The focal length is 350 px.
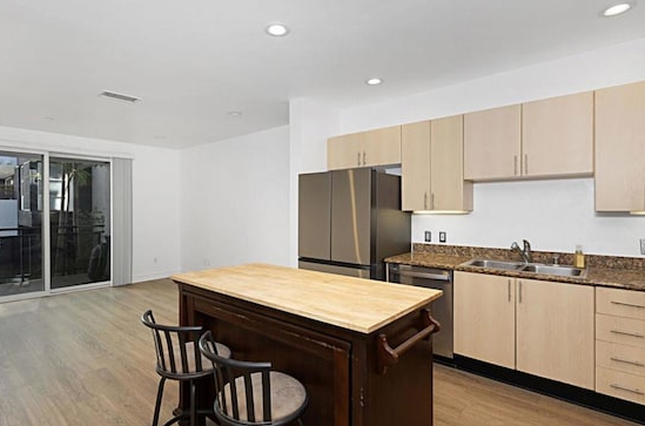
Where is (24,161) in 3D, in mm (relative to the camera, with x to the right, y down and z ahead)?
(-4617, -798, 5165)

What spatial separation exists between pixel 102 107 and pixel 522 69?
4488 millimetres

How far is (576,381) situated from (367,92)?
3.04 metres

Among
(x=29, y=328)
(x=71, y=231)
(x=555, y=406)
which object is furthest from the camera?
(x=71, y=231)

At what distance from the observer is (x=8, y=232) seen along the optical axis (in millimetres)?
5018

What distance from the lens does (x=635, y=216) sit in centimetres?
280

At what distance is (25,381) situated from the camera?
8.91ft

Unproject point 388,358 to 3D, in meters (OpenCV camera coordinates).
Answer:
(0.25, 0.56, 1.37)

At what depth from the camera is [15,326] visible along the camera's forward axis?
3.94 m

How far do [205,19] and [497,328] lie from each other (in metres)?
3.12

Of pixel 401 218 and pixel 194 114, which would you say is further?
pixel 194 114

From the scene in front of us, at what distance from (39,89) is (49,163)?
8.17ft

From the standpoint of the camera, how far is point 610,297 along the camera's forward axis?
2.41 meters

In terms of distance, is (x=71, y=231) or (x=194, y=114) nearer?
(x=194, y=114)

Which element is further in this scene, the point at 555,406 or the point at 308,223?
the point at 308,223

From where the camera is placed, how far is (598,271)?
279cm

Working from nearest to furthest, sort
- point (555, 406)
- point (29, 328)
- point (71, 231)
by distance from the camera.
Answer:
point (555, 406) < point (29, 328) < point (71, 231)

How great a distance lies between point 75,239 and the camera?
578 cm

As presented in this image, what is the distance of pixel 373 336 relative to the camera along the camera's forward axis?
140 centimetres

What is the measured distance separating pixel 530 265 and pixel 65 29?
4.03 m

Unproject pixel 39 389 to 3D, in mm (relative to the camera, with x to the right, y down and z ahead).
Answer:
(-2216, 1378, 2618)

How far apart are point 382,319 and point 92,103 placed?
419cm

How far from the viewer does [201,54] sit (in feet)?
9.05
